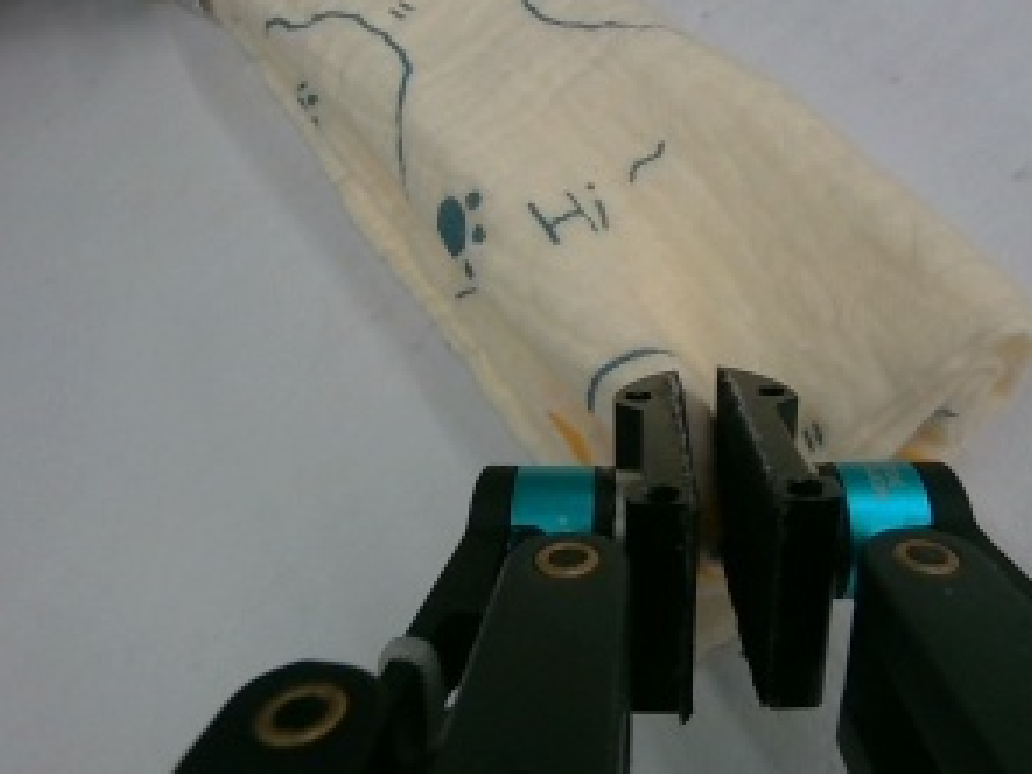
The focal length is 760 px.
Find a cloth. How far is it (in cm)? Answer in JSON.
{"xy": [631, 225], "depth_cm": 13.6}
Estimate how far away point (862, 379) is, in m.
0.10
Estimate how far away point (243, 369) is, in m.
0.17
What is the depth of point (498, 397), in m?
0.14
